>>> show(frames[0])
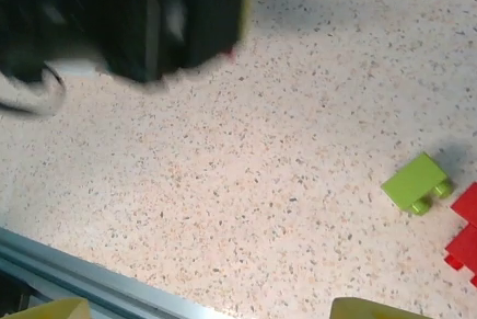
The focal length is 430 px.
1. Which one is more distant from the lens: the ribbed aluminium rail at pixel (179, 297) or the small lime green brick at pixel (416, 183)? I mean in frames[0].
the ribbed aluminium rail
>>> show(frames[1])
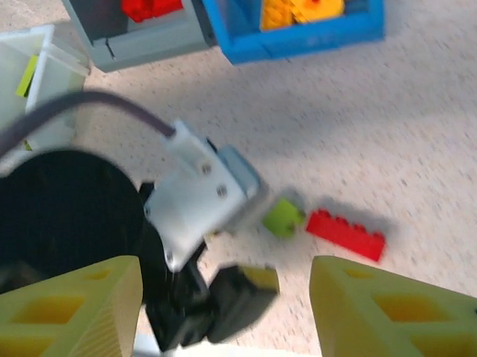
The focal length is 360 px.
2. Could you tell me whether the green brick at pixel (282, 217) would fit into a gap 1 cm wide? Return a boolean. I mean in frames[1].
false
